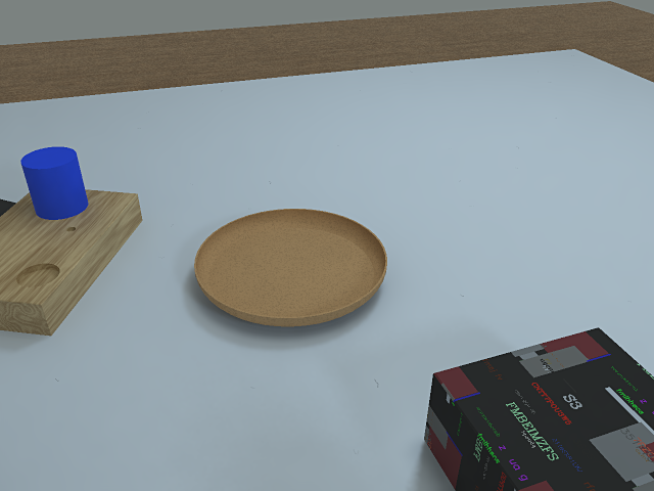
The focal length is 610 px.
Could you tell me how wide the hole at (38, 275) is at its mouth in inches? 1.1 inches
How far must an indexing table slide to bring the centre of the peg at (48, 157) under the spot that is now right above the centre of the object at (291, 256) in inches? 7.8 inches
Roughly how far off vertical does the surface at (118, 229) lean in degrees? 0 deg
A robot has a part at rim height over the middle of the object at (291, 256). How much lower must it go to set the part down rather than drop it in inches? 0.5 inches
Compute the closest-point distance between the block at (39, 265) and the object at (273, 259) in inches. 2.9 inches
